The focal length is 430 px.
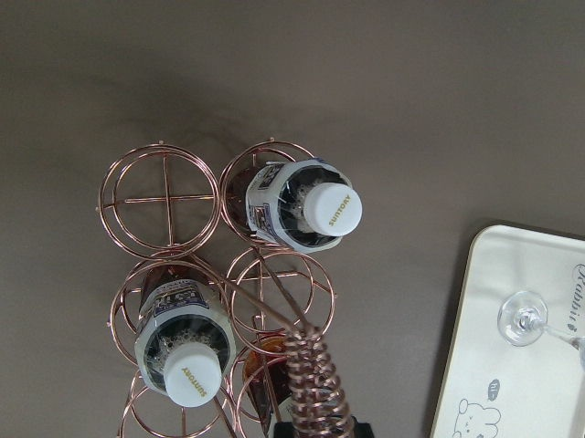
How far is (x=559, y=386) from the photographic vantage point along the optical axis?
54.8 centimetres

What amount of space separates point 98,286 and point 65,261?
0.039 meters

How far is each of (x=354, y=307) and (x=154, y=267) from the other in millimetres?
222

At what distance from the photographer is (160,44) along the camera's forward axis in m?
0.412

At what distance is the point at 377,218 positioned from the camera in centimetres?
47.7

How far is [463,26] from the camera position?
1.568 ft

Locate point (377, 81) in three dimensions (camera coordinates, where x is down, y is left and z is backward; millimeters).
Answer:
(-152, -91, -462)

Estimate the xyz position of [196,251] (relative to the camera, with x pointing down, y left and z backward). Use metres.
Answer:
(0.031, 0.099, -0.437)

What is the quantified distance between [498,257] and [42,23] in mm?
543

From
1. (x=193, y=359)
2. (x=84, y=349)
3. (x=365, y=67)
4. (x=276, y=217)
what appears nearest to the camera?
(x=193, y=359)

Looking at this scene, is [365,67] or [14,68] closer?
[14,68]

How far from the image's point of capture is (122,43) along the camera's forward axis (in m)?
0.405

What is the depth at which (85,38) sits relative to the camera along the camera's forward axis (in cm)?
39.8

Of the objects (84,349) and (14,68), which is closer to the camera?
(14,68)

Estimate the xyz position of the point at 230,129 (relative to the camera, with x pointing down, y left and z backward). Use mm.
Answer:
(-94, 63, -434)

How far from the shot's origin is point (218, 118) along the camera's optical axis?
431mm

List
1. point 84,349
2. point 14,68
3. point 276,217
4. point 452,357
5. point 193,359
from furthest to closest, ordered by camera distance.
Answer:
point 452,357 > point 84,349 > point 14,68 > point 276,217 > point 193,359

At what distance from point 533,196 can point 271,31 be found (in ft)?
1.195

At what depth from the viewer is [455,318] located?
506 millimetres

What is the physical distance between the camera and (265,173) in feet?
1.024

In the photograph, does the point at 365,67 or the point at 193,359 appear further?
the point at 365,67

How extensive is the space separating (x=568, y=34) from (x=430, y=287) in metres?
0.348

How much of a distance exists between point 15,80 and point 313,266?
340mm
